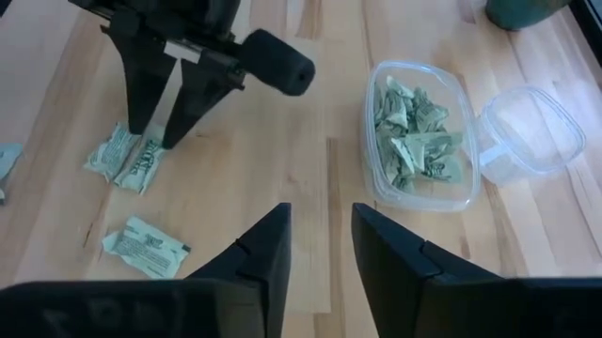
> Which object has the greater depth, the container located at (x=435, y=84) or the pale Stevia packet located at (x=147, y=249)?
The container
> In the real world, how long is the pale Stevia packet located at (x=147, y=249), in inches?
2.1 inches
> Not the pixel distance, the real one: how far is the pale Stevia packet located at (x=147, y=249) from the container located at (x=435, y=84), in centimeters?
30.0 centimeters
